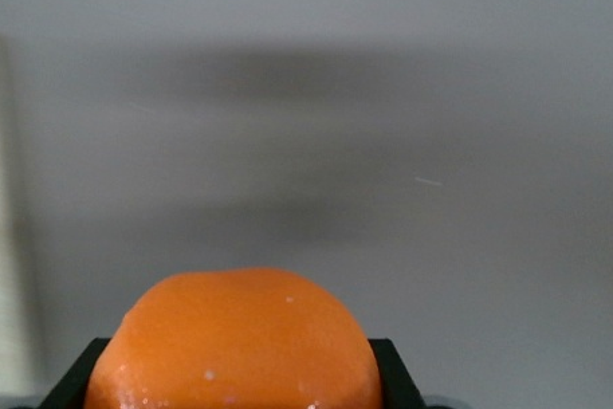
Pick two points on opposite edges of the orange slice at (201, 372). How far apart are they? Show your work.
Actual size: about 6.6 cm
Endpoints: (93, 372), (377, 372)
Size in the image = 377 - 93 = 284 px
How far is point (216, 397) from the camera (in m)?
0.104
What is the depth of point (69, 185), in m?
0.313
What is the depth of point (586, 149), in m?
0.317
